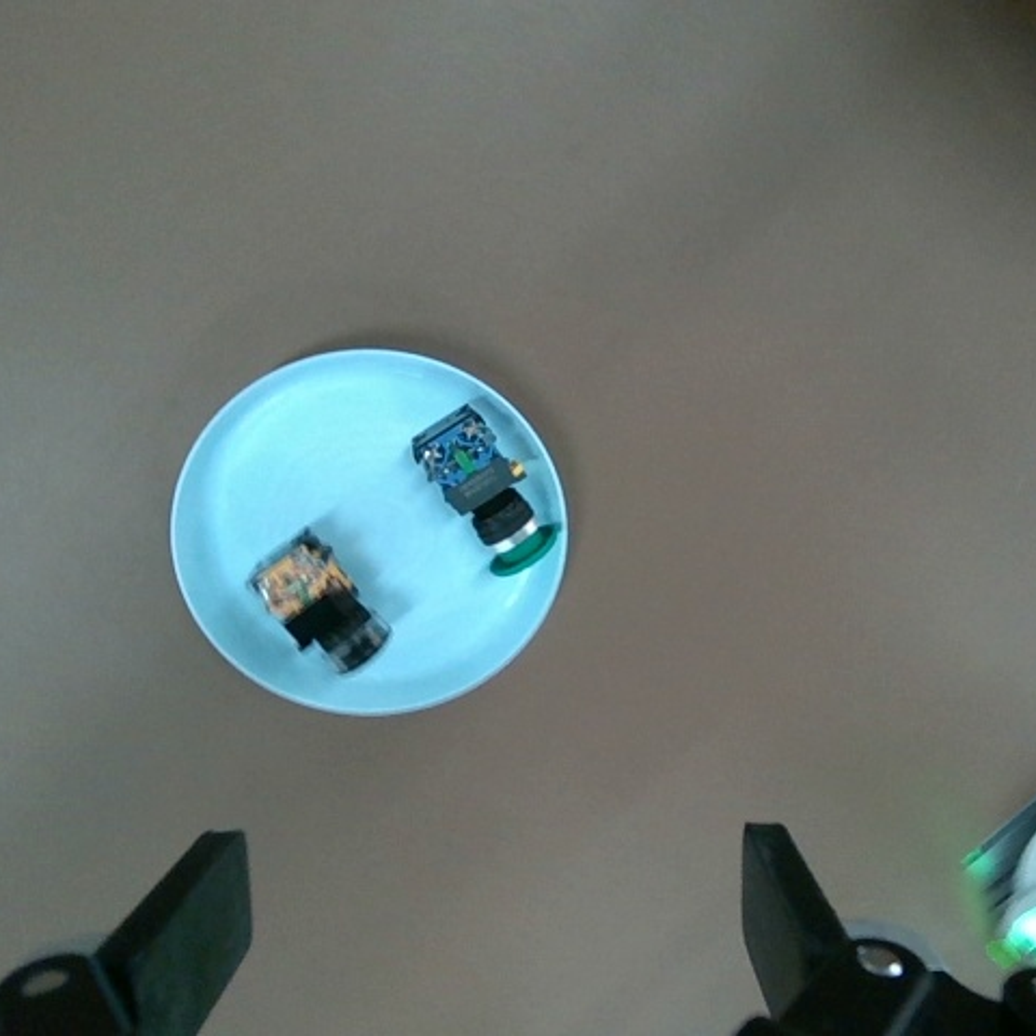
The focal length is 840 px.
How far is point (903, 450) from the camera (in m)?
0.45
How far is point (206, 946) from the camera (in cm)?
13.1
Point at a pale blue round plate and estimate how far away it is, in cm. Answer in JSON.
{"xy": [223, 581], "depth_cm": 40.4}
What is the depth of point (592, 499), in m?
0.43
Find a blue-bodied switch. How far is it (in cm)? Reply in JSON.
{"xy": [482, 491], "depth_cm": 38.7}
